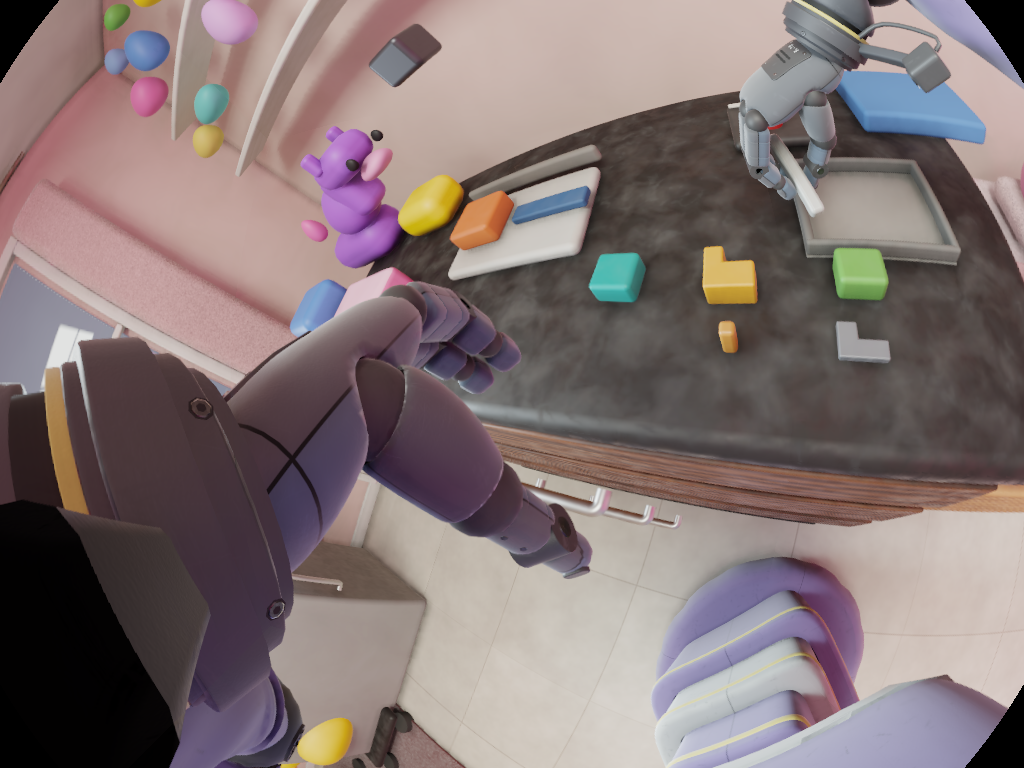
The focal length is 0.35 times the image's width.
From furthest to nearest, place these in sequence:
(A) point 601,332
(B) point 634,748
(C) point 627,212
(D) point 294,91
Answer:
1. (D) point 294,91
2. (B) point 634,748
3. (C) point 627,212
4. (A) point 601,332

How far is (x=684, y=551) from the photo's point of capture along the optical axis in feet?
2.988

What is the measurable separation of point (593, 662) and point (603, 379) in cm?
108.6

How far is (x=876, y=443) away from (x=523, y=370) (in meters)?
0.366

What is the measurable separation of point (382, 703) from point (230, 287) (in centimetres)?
212.9

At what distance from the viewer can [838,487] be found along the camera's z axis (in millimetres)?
244

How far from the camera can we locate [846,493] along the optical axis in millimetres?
257

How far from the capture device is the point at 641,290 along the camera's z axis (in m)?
0.357

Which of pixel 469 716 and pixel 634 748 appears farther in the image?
pixel 469 716

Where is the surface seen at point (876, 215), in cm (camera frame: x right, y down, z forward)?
(36.8, -17.0, 19.5)

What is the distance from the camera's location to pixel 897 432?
0.153 m

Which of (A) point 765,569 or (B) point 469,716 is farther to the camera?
(B) point 469,716

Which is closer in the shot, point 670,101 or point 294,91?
point 670,101

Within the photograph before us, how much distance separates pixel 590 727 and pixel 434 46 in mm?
1640

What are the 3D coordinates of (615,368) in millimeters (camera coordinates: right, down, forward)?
(102, -15, 342)

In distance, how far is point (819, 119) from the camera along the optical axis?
12.8 cm

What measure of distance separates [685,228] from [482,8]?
0.827m

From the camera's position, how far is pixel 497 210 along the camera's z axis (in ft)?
1.693

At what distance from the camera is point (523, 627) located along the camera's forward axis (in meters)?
1.104

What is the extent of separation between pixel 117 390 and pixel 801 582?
98.4 cm

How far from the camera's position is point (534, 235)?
1.569 feet

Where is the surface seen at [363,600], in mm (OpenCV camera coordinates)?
(-595, 867, 1167)

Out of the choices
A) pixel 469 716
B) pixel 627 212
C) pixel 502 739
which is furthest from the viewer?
pixel 469 716
